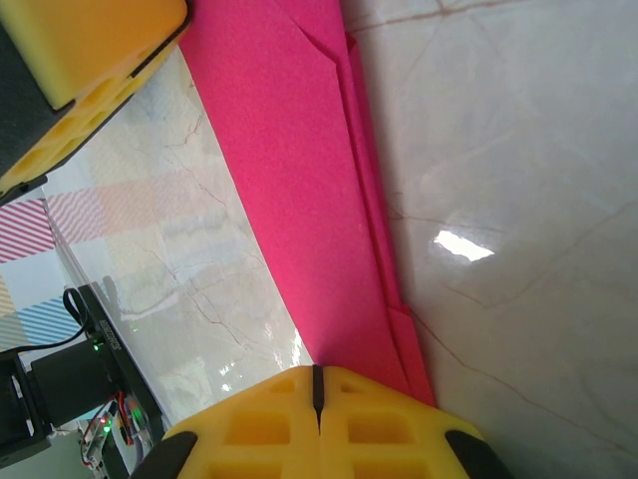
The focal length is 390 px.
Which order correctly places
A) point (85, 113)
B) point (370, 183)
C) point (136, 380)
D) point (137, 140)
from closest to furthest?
point (370, 183)
point (85, 113)
point (137, 140)
point (136, 380)

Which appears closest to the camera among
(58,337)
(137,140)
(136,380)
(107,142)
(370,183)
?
(370,183)

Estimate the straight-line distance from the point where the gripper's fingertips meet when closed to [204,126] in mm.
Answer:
75

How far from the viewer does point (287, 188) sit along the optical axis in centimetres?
8.1

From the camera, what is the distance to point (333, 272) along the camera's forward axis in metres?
0.079

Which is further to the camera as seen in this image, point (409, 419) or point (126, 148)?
point (126, 148)

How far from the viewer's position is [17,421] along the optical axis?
11.65 inches

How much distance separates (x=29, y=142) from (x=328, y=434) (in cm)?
7.7

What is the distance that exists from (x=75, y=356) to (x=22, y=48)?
34.4 cm

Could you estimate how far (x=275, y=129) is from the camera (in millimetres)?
78

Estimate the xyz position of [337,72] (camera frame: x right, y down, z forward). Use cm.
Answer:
(0.4, -2.7, 6.1)

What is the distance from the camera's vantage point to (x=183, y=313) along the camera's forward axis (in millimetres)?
174

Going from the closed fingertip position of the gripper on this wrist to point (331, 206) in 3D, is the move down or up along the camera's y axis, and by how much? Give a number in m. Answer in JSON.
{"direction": "up", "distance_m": 0.042}

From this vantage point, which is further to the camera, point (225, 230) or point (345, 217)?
point (225, 230)

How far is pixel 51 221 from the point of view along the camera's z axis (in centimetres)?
51.9

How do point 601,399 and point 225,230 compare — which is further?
point 225,230

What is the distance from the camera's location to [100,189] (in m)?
0.229

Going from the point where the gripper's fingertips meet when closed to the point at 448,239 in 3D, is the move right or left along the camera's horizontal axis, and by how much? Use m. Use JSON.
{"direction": "right", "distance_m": 0.018}

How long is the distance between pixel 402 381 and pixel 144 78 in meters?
0.097

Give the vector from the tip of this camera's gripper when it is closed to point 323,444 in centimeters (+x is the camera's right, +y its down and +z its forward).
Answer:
(0.0, -0.4, -3.3)

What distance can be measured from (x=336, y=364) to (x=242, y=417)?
27 mm

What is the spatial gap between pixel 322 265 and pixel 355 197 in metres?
0.020

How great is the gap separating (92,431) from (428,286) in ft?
1.368

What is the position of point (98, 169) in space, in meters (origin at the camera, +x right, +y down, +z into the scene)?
(-0.122, -0.040, 0.219)

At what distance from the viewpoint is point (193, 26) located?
0.090 metres

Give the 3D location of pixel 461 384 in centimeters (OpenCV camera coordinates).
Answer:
(2.4, 2.4, 6.4)

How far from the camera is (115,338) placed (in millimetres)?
356
